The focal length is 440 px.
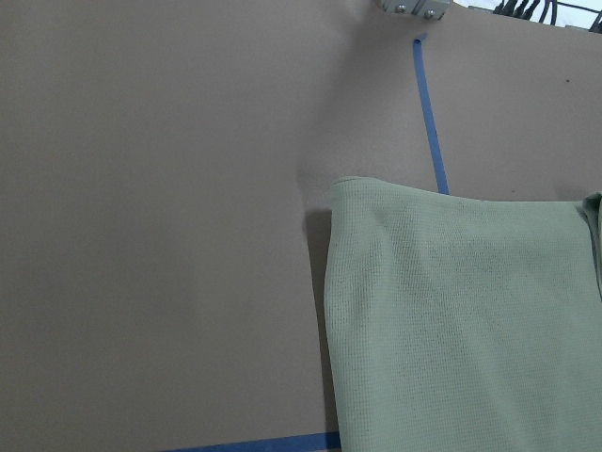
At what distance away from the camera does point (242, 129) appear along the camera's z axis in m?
0.345

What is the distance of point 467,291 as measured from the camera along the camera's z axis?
34.8cm

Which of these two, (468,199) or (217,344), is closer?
(217,344)

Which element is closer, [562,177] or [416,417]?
[416,417]

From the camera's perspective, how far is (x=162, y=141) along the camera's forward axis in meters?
0.324

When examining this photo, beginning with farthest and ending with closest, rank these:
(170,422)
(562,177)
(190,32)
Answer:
(562,177)
(190,32)
(170,422)

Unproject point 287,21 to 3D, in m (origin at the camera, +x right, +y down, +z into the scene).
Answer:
(-0.013, -0.188, 0.396)

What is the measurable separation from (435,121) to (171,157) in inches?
9.40

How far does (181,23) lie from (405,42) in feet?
0.696

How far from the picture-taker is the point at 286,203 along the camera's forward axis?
0.333 m

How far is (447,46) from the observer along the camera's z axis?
1.450ft

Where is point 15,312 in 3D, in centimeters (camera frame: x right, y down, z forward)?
(-17.1, 5.0, 26.0)

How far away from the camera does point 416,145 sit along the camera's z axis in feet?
1.270

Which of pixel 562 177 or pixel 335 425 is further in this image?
pixel 562 177

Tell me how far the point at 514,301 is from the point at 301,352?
0.185 metres

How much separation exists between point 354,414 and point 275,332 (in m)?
0.074

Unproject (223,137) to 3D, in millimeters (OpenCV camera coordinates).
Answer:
(-60, -70, 338)

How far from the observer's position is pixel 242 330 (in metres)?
0.292

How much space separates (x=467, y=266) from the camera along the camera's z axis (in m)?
0.358

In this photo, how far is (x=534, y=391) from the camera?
330 mm

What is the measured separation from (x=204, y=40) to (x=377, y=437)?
0.331 metres

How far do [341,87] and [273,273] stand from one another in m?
0.183

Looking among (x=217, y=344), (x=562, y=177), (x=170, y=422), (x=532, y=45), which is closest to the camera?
(x=170, y=422)
